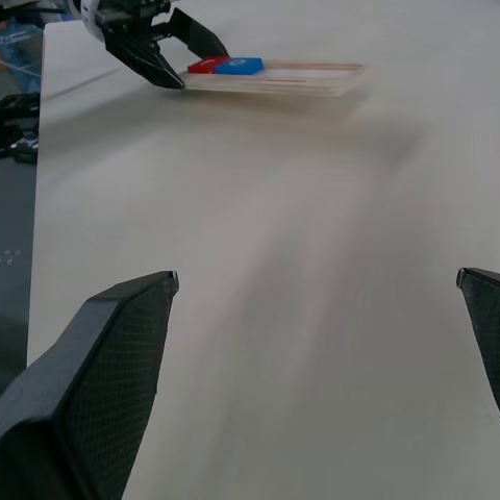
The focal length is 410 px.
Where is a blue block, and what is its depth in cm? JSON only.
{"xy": [238, 65], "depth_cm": 38.0}
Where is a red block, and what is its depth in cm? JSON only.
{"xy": [205, 67], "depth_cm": 39.7}
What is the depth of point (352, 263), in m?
0.222
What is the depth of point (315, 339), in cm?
18.9
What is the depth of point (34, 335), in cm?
21.2
